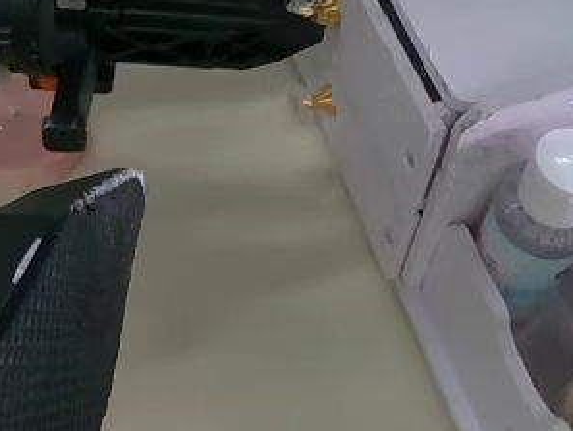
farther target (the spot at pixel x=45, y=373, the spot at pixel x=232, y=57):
the spot at pixel x=232, y=57
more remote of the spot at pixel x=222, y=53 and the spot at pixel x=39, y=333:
the spot at pixel x=222, y=53
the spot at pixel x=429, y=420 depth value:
11 inches
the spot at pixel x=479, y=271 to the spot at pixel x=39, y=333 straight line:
7 inches
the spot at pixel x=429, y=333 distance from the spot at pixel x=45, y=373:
9 inches
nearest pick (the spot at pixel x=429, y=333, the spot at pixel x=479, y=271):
the spot at pixel x=479, y=271
